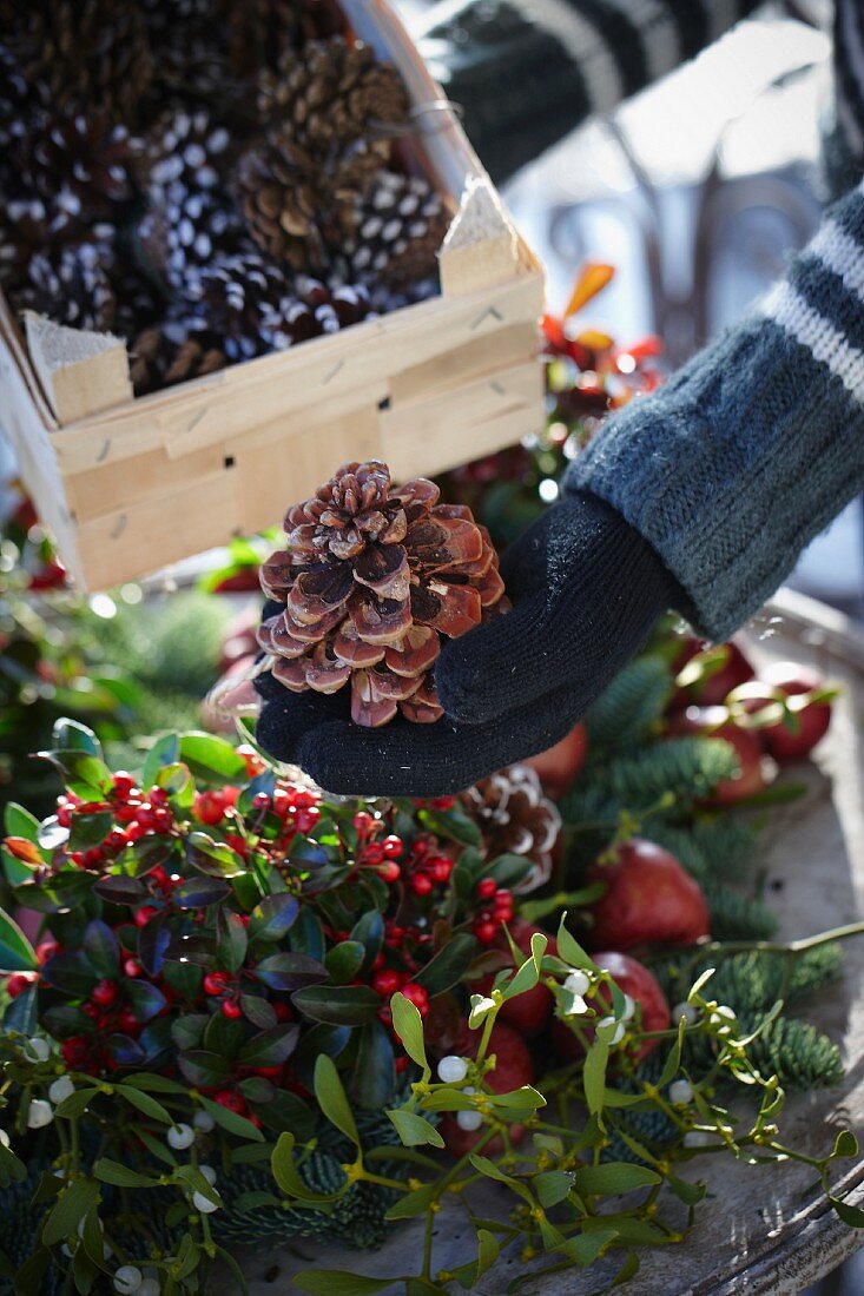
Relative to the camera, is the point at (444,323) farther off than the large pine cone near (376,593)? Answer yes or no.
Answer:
Yes
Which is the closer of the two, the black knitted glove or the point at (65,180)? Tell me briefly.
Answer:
The black knitted glove is nearer.
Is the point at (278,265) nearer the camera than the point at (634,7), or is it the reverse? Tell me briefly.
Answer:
The closer one is the point at (278,265).
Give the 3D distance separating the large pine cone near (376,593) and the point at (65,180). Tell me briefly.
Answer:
It's about 32.4 cm.
